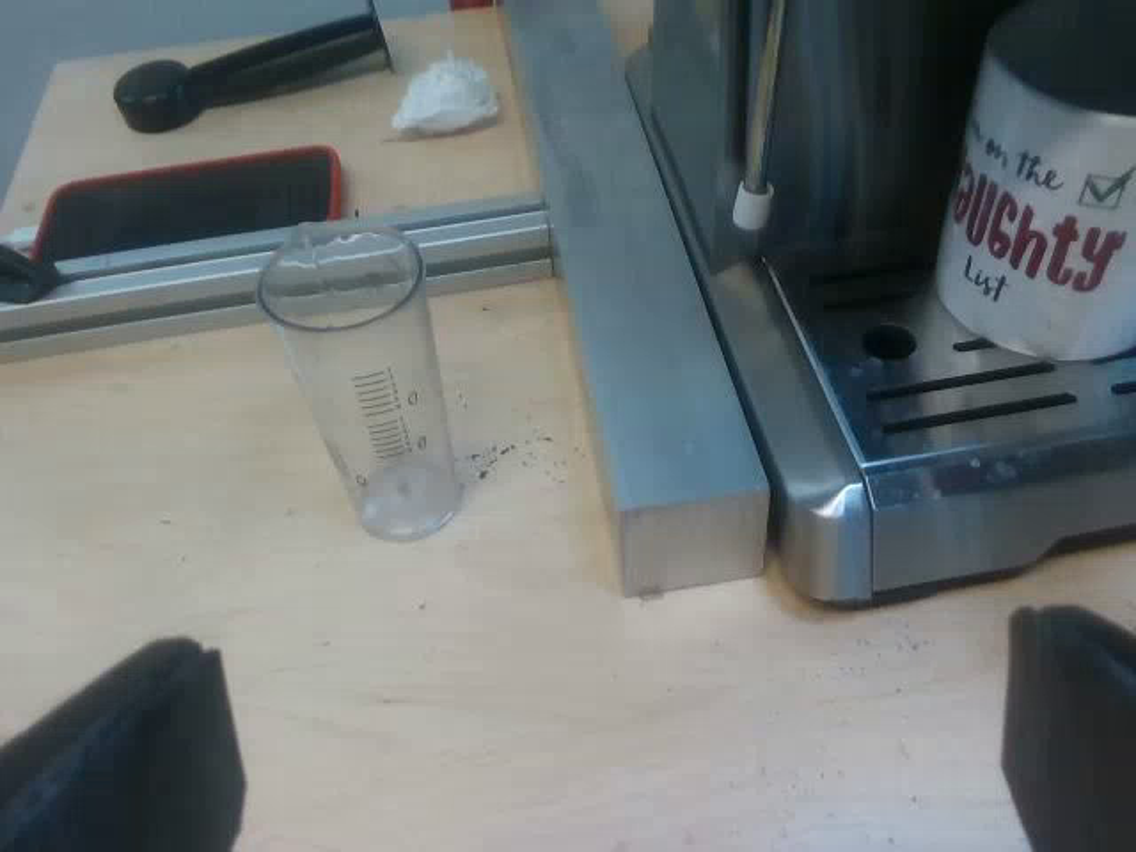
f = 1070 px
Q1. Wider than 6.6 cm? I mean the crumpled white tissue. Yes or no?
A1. No.

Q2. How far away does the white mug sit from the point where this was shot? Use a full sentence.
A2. The camera is separated from the white mug by 32.9 cm.

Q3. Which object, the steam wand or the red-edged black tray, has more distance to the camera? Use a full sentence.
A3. For the steam wand versus the red-edged black tray, the deeper object is the red-edged black tray.

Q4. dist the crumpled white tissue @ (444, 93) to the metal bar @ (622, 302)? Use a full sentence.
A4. The actual distance between the crumpled white tissue and the metal bar is close to 22.5 cm.

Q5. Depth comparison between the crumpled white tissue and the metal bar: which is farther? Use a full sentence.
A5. Between the crumpled white tissue and the metal bar, the one lying at greater depth is the crumpled white tissue.

